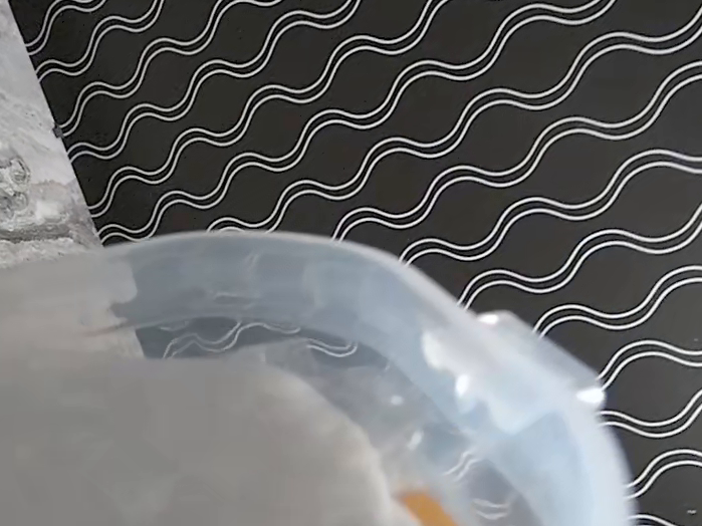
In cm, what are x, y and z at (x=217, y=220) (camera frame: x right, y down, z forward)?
(-12.3, -3.6, 60.2)

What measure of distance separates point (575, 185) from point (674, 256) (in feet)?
0.26

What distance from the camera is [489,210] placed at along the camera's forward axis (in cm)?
55.6

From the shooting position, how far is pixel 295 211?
1.929 feet

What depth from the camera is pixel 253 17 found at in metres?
0.58

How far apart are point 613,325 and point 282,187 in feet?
0.88

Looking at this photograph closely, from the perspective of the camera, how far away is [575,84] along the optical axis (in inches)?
21.16

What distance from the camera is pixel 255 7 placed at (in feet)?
1.90

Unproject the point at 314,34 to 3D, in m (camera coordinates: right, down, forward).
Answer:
(-0.035, -0.171, 0.572)

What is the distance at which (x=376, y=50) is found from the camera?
0.56m

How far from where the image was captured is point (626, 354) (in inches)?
21.48

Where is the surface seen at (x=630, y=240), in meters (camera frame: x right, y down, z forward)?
(0.187, -0.011, 0.539)

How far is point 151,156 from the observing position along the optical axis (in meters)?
0.61

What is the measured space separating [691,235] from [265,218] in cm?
30.7

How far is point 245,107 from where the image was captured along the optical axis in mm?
588
